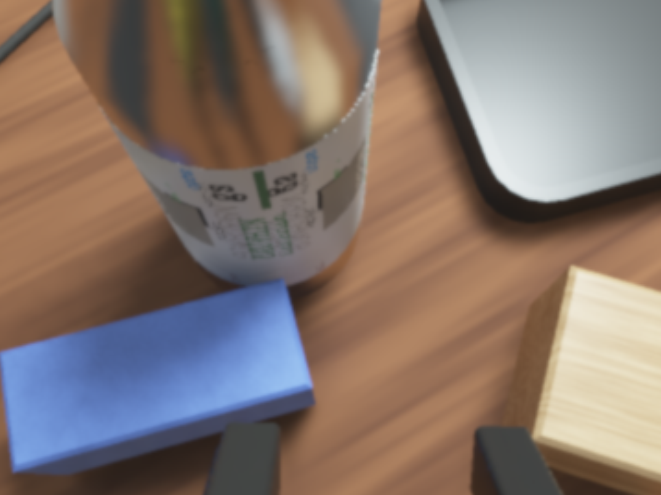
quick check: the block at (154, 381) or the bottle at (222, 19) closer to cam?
the bottle
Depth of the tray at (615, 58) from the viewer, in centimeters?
21.1 centimeters
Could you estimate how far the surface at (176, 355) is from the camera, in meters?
0.154 meters
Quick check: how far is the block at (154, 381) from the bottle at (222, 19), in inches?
3.5 inches
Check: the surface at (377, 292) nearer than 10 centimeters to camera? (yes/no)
no
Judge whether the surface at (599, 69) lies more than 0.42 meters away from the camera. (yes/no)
no
